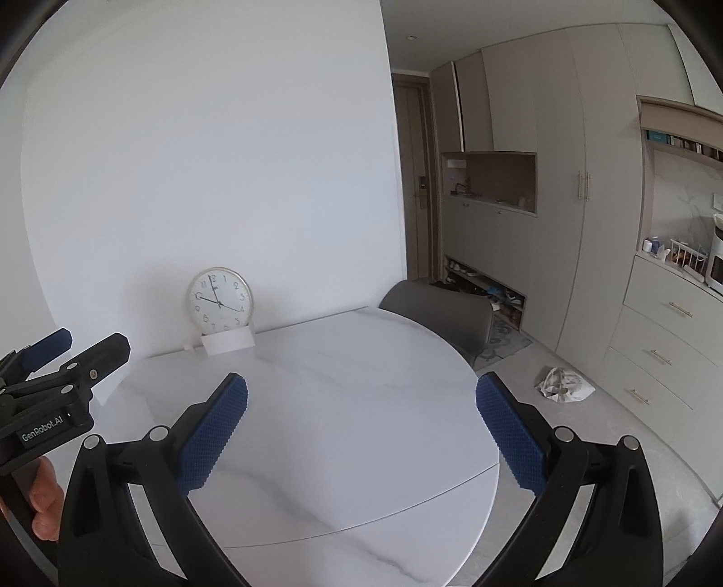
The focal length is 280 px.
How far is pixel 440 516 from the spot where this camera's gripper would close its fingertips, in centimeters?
46.9

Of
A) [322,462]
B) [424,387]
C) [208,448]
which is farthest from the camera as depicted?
[424,387]

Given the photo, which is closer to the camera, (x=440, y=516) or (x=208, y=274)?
(x=440, y=516)

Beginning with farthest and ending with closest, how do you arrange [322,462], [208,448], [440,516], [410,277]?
[410,277] → [322,462] → [440,516] → [208,448]

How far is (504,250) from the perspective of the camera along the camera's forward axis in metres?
2.06

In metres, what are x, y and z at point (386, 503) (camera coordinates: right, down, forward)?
(0.049, 0.394, 0.424)

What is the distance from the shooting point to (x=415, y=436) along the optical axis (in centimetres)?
56.7

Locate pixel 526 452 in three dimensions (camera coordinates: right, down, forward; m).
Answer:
(0.054, 0.051, 0.068)

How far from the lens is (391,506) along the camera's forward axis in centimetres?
41.7

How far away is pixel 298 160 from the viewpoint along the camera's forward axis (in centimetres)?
84.8

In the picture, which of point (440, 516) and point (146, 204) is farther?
point (146, 204)

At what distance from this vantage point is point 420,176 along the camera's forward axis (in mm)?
2832

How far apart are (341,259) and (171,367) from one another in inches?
30.79

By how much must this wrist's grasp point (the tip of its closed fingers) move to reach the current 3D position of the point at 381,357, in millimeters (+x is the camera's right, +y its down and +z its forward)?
(64, 149, 715)

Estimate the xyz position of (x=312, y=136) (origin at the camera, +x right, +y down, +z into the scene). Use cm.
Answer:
(-16.3, -54.7, 82.7)

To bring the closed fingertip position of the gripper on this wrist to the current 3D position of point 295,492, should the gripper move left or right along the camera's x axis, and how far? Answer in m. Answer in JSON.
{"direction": "left", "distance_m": 0.132}

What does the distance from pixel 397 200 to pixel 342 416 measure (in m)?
0.80

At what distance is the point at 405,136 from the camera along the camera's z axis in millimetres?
2601

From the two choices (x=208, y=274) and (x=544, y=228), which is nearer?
(x=208, y=274)

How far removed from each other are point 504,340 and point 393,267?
1.39m

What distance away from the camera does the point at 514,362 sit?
1753mm

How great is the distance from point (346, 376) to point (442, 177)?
8.220 ft

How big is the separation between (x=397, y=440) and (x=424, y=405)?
128 mm

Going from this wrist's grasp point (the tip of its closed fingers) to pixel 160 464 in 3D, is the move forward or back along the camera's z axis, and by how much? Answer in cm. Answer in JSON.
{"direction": "back", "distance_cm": 7.5}

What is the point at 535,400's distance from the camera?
139.4 cm

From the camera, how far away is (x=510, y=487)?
94.7 centimetres
